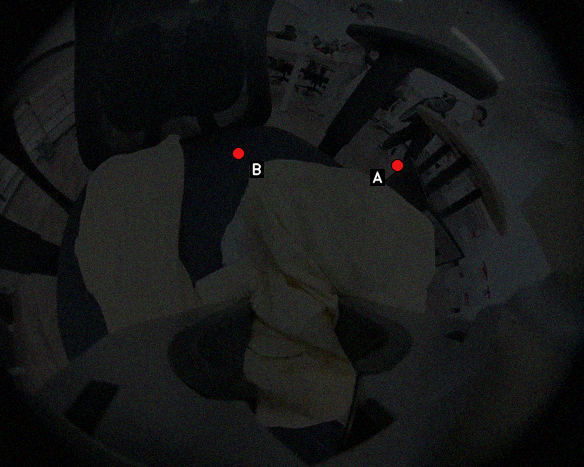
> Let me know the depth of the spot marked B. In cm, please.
23.1cm.
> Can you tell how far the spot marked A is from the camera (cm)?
200.1cm.
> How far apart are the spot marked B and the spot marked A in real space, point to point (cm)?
285.6cm.
